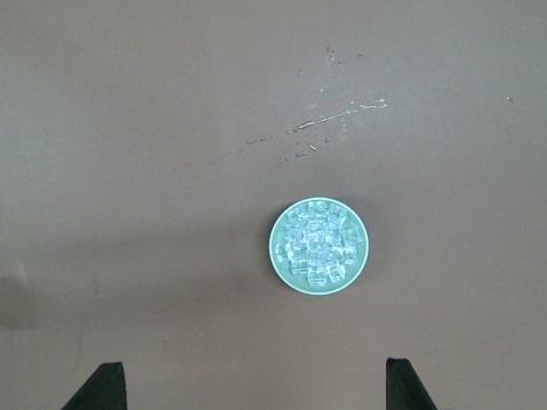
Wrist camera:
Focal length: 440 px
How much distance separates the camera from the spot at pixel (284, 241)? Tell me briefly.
Roughly 60.9 cm from the viewpoint.
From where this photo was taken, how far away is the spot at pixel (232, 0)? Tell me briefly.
61.1 cm from the camera.
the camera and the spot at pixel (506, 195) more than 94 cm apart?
No.
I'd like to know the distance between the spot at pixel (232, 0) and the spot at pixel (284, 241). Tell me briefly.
My estimate is 34.0 cm.
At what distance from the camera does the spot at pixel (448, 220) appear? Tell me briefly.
63.3 cm or so.
